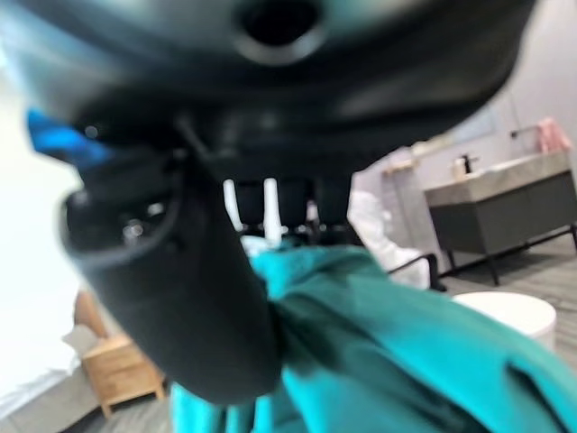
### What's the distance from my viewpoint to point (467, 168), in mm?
1840

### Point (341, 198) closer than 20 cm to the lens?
Yes.

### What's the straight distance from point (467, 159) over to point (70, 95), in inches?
87.3

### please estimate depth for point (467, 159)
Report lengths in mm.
1833

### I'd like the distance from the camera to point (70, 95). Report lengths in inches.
2.1

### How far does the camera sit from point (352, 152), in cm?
7.1

